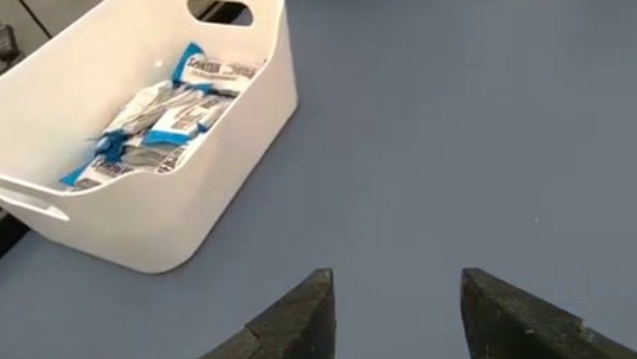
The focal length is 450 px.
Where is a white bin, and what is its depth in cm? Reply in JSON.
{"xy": [11, 139], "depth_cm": 27.3}
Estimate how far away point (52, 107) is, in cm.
29.3
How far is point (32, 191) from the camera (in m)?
0.21
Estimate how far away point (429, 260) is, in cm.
25.0
